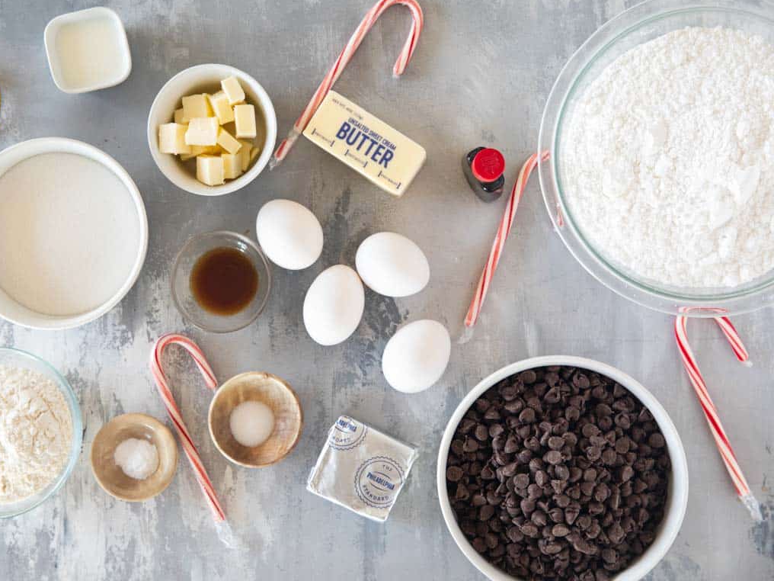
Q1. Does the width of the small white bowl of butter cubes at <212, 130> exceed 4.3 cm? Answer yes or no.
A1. yes

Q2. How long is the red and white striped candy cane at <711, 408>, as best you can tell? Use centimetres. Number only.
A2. 16.1

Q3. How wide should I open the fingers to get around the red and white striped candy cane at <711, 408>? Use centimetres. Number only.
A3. 5.1

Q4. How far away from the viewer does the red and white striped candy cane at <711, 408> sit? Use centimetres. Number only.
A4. 68.7

